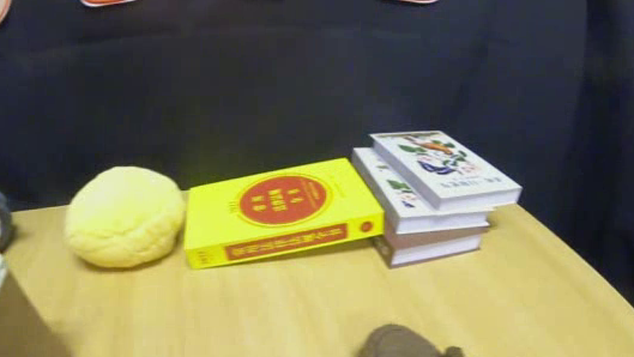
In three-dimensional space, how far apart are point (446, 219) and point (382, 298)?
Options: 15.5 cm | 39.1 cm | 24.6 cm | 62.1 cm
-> 15.5 cm
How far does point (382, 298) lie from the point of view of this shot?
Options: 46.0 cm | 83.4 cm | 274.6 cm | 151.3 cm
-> 46.0 cm
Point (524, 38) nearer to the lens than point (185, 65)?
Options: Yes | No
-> No
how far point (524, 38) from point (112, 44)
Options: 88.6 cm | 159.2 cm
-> 88.6 cm
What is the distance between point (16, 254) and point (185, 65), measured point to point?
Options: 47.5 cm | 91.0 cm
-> 47.5 cm
